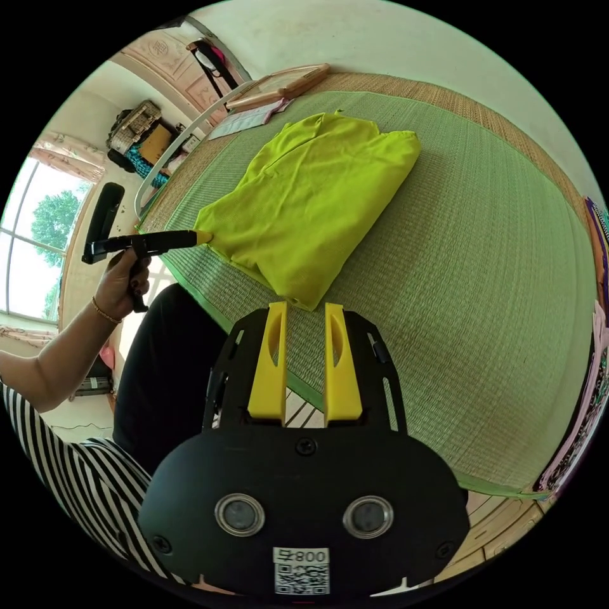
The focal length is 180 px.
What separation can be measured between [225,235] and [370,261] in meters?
0.240

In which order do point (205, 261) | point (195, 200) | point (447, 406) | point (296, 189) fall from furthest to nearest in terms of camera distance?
point (195, 200) > point (205, 261) > point (296, 189) > point (447, 406)

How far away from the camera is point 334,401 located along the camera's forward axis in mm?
64

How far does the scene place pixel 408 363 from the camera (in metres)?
0.184

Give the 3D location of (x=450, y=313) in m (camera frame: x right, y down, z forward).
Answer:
(0.178, 0.006, 0.176)

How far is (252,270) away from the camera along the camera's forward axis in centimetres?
26.2

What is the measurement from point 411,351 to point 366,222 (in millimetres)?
170

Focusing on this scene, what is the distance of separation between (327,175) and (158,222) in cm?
56.2

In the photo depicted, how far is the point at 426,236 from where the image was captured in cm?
19.5

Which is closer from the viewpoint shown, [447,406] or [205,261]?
[447,406]

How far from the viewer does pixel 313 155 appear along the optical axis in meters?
0.241

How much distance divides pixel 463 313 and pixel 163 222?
0.739 m

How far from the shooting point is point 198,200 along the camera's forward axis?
362 mm

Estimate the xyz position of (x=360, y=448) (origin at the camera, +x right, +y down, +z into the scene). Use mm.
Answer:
(17, 43, 43)

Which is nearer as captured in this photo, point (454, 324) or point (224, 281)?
point (454, 324)

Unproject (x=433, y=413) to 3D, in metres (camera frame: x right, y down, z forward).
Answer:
(0.159, 0.130, 0.164)

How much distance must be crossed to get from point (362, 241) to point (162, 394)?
1.250ft

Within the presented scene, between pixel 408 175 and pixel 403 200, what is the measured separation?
0.195 feet

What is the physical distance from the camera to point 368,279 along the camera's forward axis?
21.4cm

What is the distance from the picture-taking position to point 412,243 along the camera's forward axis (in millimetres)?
202

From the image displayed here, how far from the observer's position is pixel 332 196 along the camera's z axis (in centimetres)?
22.5

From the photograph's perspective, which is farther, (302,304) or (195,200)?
(195,200)

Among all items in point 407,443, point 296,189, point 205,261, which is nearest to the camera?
point 407,443
